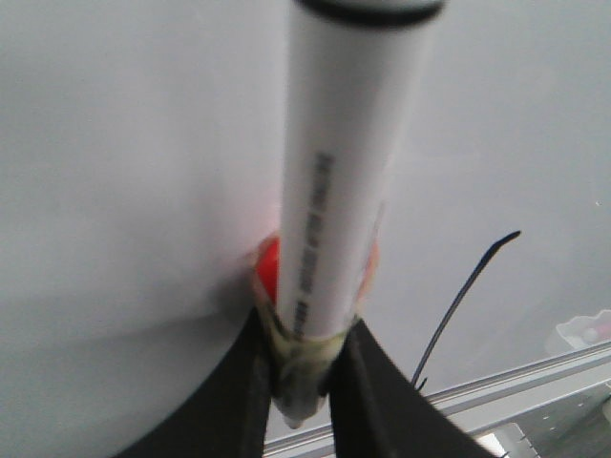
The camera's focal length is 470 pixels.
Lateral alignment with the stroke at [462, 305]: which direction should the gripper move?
right

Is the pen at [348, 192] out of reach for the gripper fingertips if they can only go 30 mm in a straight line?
Yes

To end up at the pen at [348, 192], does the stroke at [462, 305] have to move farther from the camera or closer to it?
closer

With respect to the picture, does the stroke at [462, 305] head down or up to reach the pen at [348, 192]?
up

